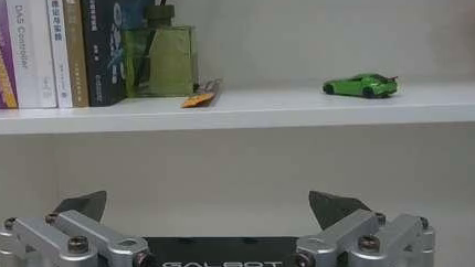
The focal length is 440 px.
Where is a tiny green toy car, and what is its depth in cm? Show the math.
Position in the image: (365, 85)
Edge pixels: (324, 86), (397, 86)
Span in the image = 397 - 324 = 73 px
Real span: about 7.8 cm
Distance = focal length * real span / span in the image = 440 * 7.8 / 73 = 47.0 cm
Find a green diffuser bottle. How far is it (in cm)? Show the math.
Position in the image: (160, 72)
Edge pixels: (125, 53), (195, 49)
Span in the image = sqrt((195 - 125)^2 + (53 - 49)^2) = 70 px
Real span: about 9.0 cm
Distance = focal length * real span / span in the image = 440 * 9.0 / 70 = 56.6 cm
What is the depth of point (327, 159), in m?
0.675
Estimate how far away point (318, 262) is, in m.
0.136
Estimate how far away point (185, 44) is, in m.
0.543
